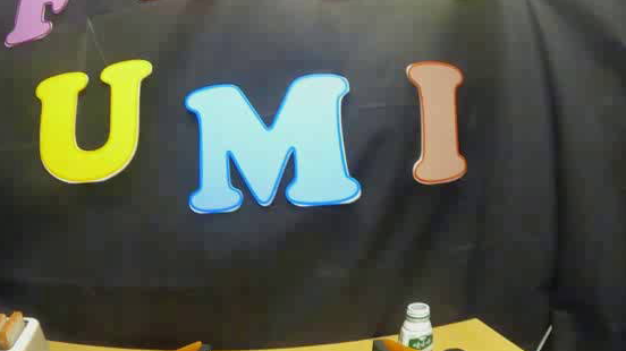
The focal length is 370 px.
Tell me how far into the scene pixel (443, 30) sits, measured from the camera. Approximately 93.1 centimeters
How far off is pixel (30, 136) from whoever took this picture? Approximately 72.5 centimeters
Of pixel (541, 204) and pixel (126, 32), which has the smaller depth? Pixel (126, 32)
